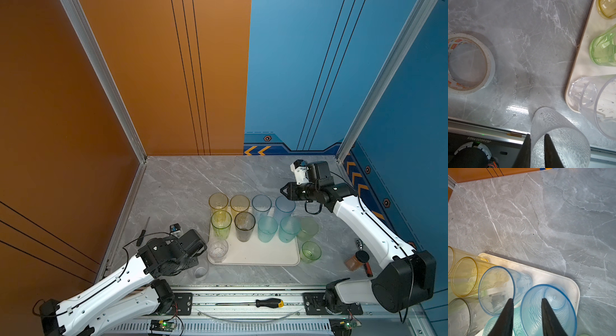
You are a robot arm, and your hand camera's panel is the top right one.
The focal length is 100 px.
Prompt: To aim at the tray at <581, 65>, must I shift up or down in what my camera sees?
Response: up

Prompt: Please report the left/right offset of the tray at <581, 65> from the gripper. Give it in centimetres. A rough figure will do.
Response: right: 9cm

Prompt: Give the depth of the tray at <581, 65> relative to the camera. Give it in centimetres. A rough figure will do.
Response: around 21cm

